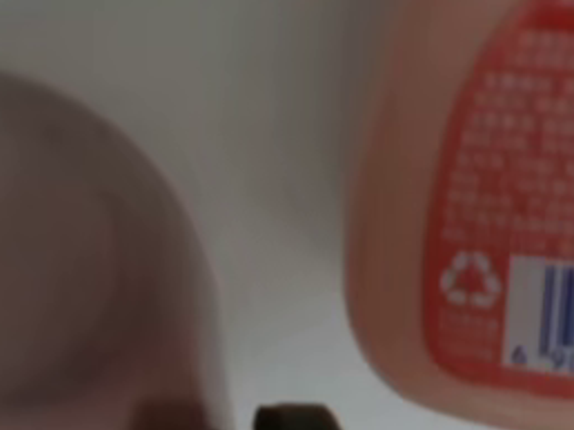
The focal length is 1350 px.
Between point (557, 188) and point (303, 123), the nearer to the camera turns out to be point (557, 188).
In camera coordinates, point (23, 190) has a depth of 171 mm.
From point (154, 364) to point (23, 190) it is 28 mm.
